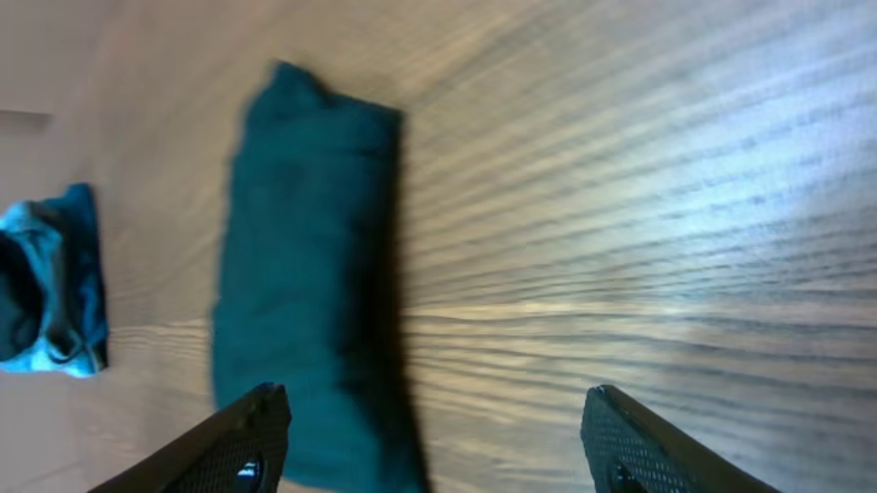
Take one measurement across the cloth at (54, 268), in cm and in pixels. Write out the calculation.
Physical span ≈ 24.0 cm
Edge pixels: (54, 199), (54, 370)
Apparent span = 370 - 199 = 171 px
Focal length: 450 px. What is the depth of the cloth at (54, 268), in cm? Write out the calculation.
Distance from the camera = focal length * physical span / apparent span = 450 * 24.0 / 171 = 63.2 cm
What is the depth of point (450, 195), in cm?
21.5
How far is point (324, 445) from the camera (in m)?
0.235
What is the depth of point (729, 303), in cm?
14.3
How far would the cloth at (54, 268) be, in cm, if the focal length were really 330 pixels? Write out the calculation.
Distance from the camera = focal length * physical span / apparent span = 330 * 24.0 / 171 = 46.3 cm
